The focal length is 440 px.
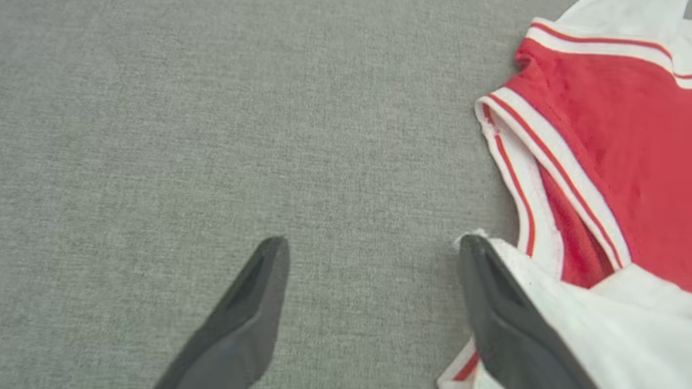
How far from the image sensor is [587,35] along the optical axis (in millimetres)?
255

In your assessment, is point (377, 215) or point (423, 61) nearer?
point (377, 215)

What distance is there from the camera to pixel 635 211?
0.680ft

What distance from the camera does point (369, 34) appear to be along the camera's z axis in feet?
0.82

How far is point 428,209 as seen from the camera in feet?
0.65

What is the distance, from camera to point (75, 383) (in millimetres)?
149

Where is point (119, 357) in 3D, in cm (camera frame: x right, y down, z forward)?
(-8.2, 5.9, 15.5)

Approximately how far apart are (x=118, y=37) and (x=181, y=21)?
33 mm

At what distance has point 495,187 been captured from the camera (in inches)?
8.23

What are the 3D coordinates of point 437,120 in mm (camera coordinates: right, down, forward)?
(47, -39, 225)

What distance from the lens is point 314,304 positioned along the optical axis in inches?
6.77

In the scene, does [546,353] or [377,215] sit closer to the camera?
[546,353]

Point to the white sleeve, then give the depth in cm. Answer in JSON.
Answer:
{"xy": [644, 351], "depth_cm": 15.3}

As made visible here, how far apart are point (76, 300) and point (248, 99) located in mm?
116

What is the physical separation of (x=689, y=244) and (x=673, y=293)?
0.175 feet

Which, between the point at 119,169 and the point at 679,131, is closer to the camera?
the point at 119,169

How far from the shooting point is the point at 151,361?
155 mm

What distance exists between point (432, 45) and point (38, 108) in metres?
0.20
